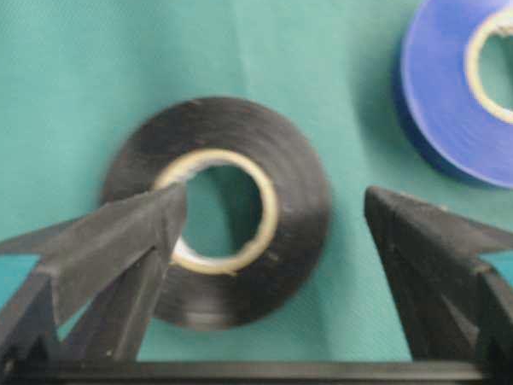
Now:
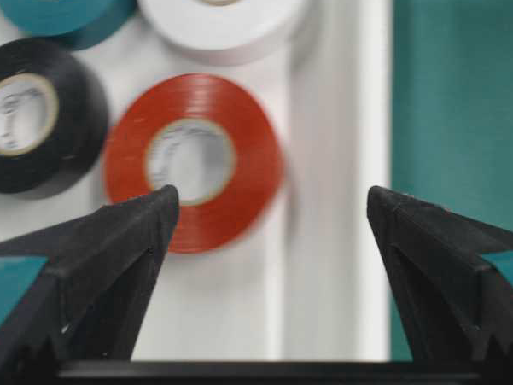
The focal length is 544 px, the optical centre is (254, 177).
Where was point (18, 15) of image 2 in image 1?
out of view
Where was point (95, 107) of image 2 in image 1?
out of view
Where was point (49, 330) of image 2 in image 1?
on the gripper
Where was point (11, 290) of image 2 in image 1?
on the gripper
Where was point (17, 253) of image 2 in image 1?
on the gripper
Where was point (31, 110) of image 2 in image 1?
out of view
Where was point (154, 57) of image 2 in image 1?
out of view
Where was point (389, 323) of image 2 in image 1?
out of view
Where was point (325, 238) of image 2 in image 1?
out of view
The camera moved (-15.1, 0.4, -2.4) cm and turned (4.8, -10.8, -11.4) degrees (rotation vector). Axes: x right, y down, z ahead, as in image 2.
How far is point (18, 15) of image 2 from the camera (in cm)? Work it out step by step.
Match in image 1: out of view, so can't triangulate
Depth by eye ≈ 24.2 cm
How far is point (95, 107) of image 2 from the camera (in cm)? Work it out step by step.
Match in image 1: out of view, so can't triangulate
Depth by eye ≈ 23.2 cm
